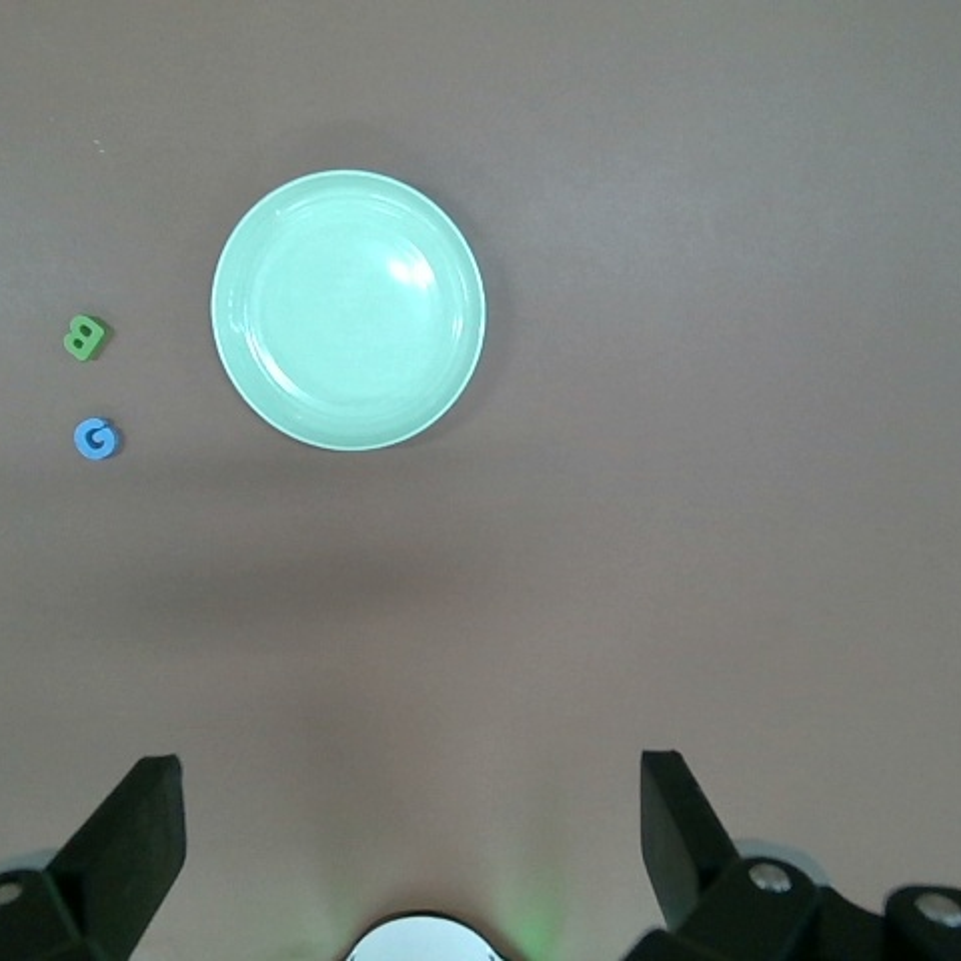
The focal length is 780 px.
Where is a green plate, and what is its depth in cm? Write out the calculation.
Location: (349, 299)
Opposite edges: (348, 171), (348, 449)
Apparent span = 449 − 171 = 278 px
Real span ≈ 19.8 cm
Depth = focal length × real span / apparent span = 780 × 19.8 / 278 = 55.6 cm
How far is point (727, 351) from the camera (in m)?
0.58
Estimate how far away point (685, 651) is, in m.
0.63
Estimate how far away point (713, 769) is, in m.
0.65
